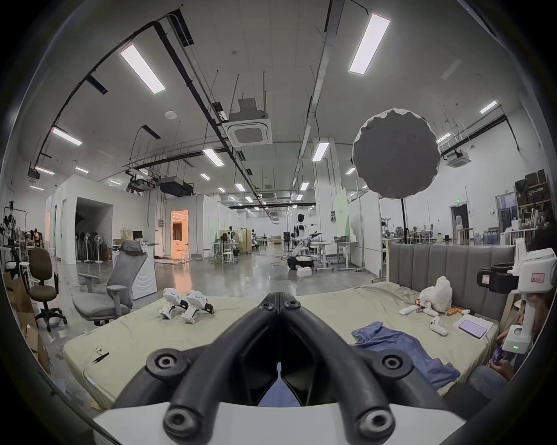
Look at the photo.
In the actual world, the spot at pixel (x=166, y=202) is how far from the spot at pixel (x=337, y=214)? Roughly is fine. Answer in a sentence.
The spot at pixel (x=166, y=202) and the spot at pixel (x=337, y=214) sit about 738 cm from each other.
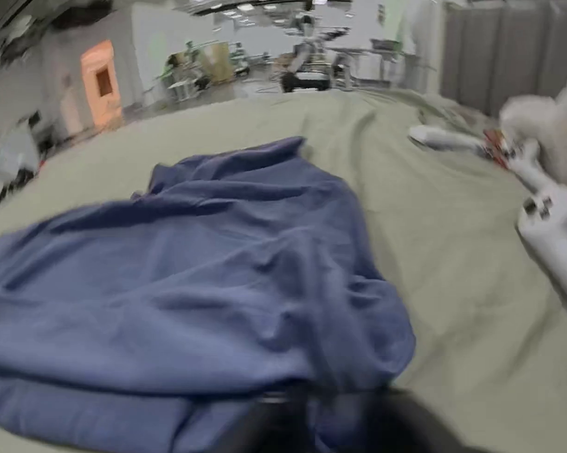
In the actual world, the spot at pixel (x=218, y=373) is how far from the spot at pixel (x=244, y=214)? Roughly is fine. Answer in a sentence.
The spot at pixel (x=218, y=373) and the spot at pixel (x=244, y=214) sit about 13 cm from each other.
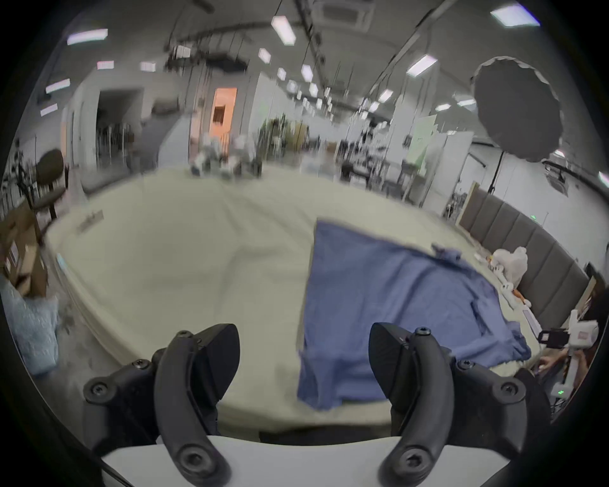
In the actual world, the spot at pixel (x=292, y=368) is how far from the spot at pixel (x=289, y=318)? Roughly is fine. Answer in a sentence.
The spot at pixel (x=292, y=368) and the spot at pixel (x=289, y=318) sit about 7 cm from each other.
